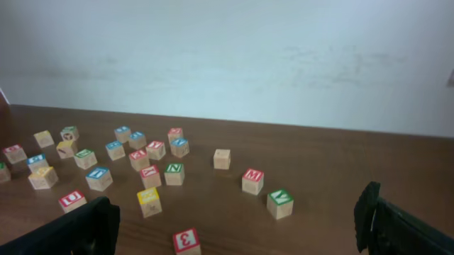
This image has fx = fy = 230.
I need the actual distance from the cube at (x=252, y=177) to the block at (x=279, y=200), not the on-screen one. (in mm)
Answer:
68mm
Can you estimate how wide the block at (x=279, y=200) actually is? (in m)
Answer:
0.044m
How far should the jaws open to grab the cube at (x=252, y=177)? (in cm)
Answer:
3.7cm
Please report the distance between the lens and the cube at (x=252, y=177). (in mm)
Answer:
407mm
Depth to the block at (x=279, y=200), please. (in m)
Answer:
0.355m
